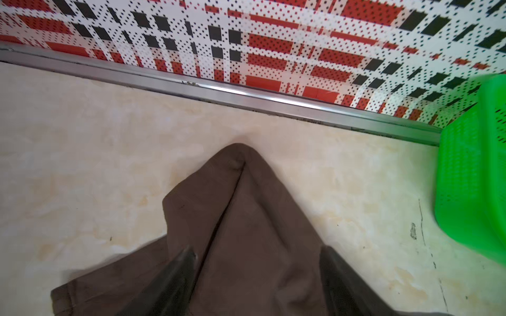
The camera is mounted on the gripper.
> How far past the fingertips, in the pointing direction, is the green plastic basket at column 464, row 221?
4.4 inches more.
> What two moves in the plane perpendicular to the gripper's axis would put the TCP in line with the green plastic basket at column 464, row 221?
Move the gripper 10.9 inches to the right and 3.6 inches down.
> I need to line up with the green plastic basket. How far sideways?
Close to 10.9 inches to the right.
